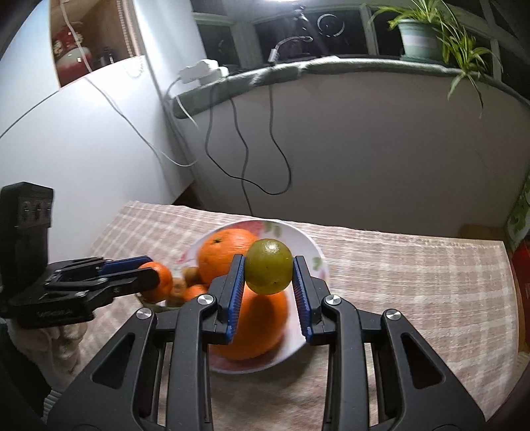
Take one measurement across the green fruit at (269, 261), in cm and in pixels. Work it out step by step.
Physical size ≈ 3.5 cm
Endpoints: (269, 238), (269, 295)
Size in the image = 295 - 238 = 57 px
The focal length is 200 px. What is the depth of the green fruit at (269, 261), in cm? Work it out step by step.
Distance = focal length · physical size / size in the image = 200 · 3.5 / 57 = 12.3 cm
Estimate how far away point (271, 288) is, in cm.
11.5
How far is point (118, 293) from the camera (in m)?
0.12
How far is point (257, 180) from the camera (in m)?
0.62
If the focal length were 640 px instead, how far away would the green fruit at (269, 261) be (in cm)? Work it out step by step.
Distance = focal length · physical size / size in the image = 640 · 3.5 / 57 = 39.3 cm
